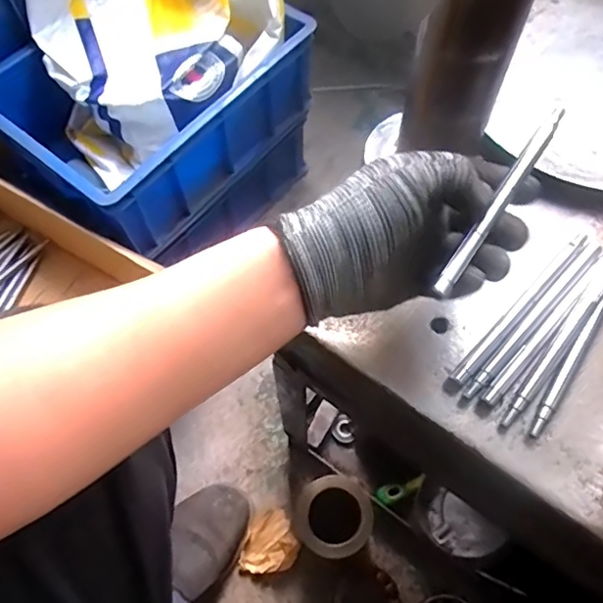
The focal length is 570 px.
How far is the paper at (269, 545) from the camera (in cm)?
74.4
